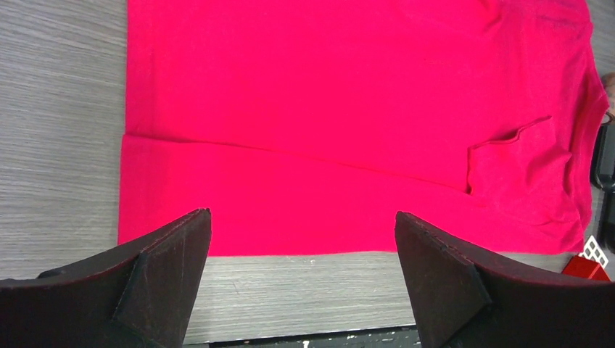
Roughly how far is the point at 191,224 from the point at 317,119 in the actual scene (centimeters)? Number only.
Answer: 22.0
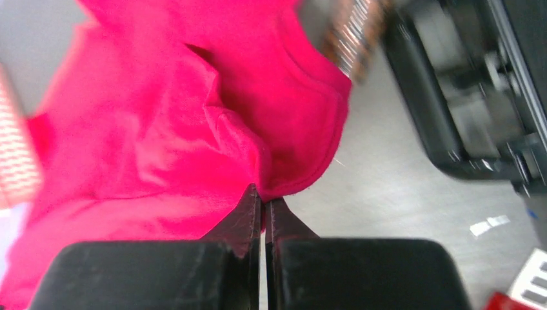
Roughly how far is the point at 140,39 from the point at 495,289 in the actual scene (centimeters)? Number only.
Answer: 39.1
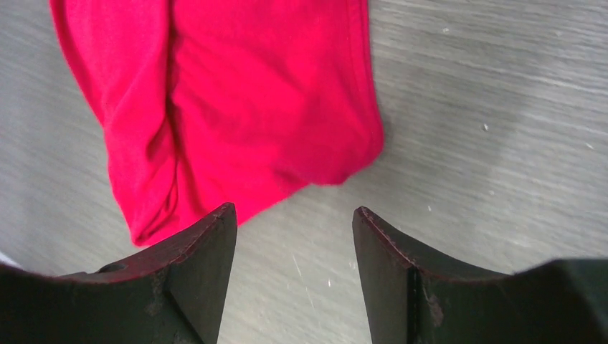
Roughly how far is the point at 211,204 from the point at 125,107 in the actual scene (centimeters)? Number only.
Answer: 8.6
